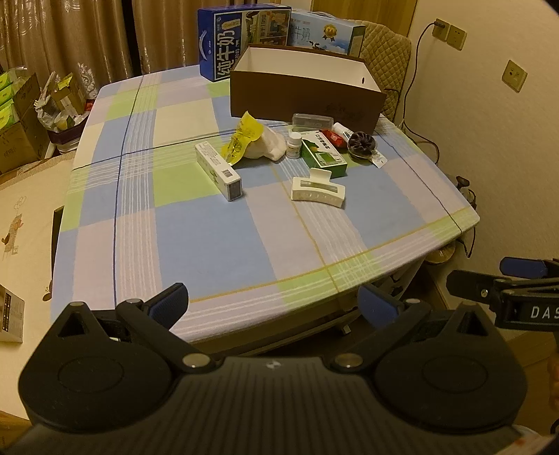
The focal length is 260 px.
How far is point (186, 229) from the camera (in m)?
0.37
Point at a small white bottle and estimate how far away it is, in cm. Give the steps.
Location: (293, 145)
Endpoints: (292, 159), (295, 132)
Size in pixels = sqrt((295 - 292)**2 + (159 - 132)**2) = 27 px
True size ~ 5.2 cm
Distance = focal length * true size / size in pixels = 260 * 5.2 / 27 = 50.1 cm
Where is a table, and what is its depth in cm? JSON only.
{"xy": [217, 252], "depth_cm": 35.2}
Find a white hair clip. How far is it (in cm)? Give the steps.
Location: (318, 191)
Endpoints: (291, 182), (345, 191)
Size in pixels = sqrt((345 - 291)**2 + (191 - 182)**2) = 55 px
True size ~ 8.8 cm
Distance = focal length * true size / size in pixels = 260 * 8.8 / 55 = 41.6 cm
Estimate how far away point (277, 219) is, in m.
0.39
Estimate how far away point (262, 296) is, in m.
0.32
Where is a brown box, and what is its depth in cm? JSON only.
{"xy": [304, 102], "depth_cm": 52.1}
